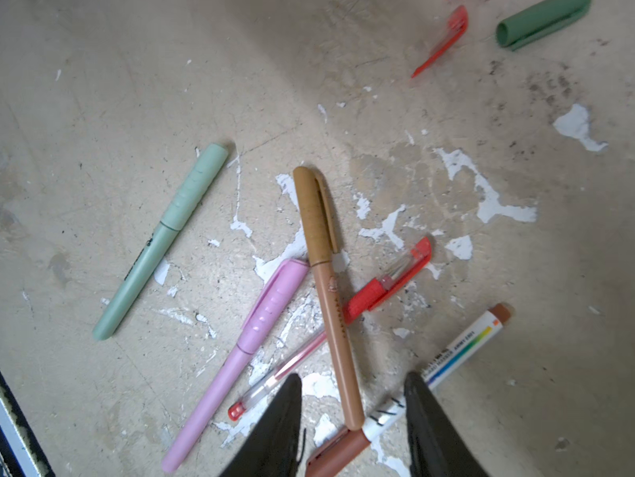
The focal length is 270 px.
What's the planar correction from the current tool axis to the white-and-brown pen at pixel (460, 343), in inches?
right: 2.3; down: 1.0
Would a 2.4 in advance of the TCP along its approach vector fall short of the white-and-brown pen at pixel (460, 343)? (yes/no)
no
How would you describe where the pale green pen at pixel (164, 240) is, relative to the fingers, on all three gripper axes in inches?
left: 4.6; up: 0.5; forward: 3.4
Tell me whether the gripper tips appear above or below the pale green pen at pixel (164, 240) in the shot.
below
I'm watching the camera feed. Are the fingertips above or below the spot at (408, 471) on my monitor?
above
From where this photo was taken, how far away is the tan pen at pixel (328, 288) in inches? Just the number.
5.8
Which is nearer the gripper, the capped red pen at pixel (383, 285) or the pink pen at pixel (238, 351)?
capped red pen
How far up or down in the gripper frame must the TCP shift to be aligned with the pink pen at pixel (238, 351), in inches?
down: 1.4
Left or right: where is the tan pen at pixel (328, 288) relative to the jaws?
left
